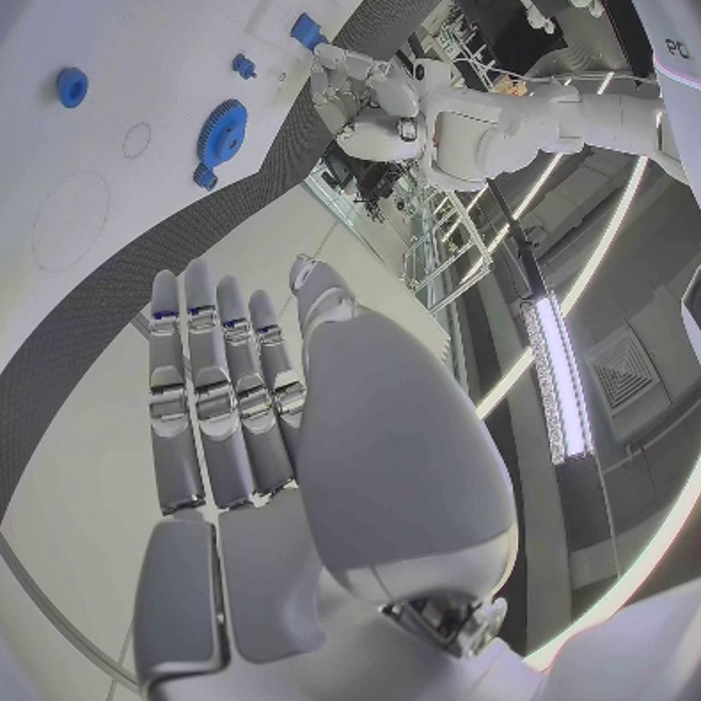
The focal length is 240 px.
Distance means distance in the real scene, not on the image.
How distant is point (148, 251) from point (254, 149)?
18.1 cm

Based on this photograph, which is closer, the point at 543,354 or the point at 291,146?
the point at 291,146

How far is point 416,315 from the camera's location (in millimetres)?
1500

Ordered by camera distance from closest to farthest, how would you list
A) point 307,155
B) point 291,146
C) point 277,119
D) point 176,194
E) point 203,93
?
point 203,93 → point 176,194 → point 277,119 → point 291,146 → point 307,155

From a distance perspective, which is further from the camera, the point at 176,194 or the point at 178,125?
the point at 176,194

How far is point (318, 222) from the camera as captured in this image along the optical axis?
4.132 ft

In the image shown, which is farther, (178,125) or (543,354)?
(543,354)

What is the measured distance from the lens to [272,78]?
0.18 metres

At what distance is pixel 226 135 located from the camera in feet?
0.55

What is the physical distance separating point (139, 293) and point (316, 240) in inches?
43.63

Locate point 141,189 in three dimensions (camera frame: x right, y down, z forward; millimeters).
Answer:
(-167, -102, 129)

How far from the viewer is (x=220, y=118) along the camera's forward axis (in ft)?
0.50

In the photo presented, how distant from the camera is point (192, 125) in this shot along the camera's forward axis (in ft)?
0.45

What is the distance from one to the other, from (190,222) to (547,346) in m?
0.80

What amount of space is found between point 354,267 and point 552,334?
3.328ft

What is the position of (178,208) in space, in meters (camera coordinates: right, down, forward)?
(-0.186, -0.122, 0.201)

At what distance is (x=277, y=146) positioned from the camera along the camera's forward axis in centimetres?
33.2

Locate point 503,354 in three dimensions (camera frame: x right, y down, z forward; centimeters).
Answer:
(152.0, 3.9, 211.6)

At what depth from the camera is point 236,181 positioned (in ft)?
0.97

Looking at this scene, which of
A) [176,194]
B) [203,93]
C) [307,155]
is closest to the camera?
[203,93]

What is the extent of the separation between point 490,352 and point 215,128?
8.452 feet

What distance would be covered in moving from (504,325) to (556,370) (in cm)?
199.8

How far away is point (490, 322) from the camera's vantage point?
234.8 centimetres
